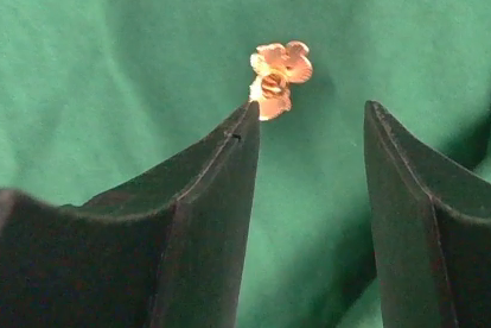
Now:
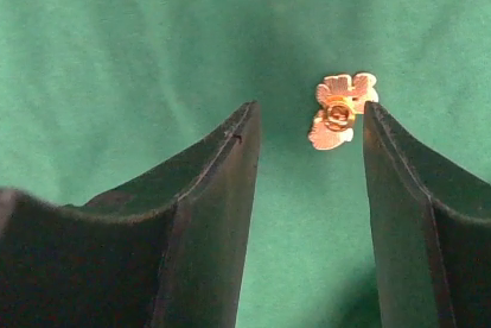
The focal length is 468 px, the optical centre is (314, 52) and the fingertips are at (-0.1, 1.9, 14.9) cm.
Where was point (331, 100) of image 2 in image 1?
[266, 69]
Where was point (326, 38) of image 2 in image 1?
[256, 8]
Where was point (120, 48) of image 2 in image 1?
[65, 23]
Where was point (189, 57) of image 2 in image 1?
[129, 30]
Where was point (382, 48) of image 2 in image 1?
[310, 16]
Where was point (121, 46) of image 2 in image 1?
[66, 22]
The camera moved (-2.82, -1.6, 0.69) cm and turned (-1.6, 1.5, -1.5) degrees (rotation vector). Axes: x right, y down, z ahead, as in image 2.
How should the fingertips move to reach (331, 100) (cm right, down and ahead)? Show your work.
In image 1: (266, 69)
Lens distortion: small
Corrected for the turn = (266, 69) rotated by (1.6, -1.5, 1.5) degrees = (253, 55)
Shift in x = 253 - 331 = -78 px
Pixels from centre = 253 - 314 = -61 px
Depth = (focal length * move right - pixels from centre * move ahead) / shift = (468 * (-2.82) - (-61) * 0.69) / (-78) = (-1319.76 - (-42.09)) / (-78) = -1277.67 / (-78) = 16.4 cm
Right of the camera = (x - centre x) * depth / focal length = (331 - 314) * 16.4 / 468 = 0.6 cm
Down from the camera = (y - centre y) * depth / focal length = (100 - 52) * 16.4 / 468 = 1.7 cm
From the fingertips = (right, down, depth) - fingertips = (0.6, 1.7, 16.4) - (-0.1, 1.9, 14.9) = (0.7, -0.2, 1.5) cm
Is that point where the fingertips would close? maybe
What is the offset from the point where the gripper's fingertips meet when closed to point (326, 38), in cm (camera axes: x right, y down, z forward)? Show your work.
In image 1: (256, 8)
Lens distortion: small
Corrected for the turn = (256, 8) rotated by (1.6, -1.5, 1.5) degrees = (245, -7)
Shift in x = 245 - 326 = -81 px
Pixels from centre = 245 - 314 = -69 px
Depth = (focal length * move right - pixels from centre * move ahead) / shift = (468 * (-2.82) - (-69) * 0.69) / (-81) = (-1319.76 - (-47.61)) / (-81) = -1272.15 / (-81) = 15.7 cm
Right of the camera = (x - centre x) * depth / focal length = (326 - 314) * 15.7 / 468 = 0.4 cm
Down from the camera = (y - centre y) * depth / focal length = (38 - 52) * 15.7 / 468 = -0.5 cm
From the fingertips = (right, down, depth) - fingertips = (0.4, -0.5, 15.7) - (-0.1, 1.9, 14.9) = (0.5, -2.4, 0.8) cm
Is that point where the fingertips would close? no
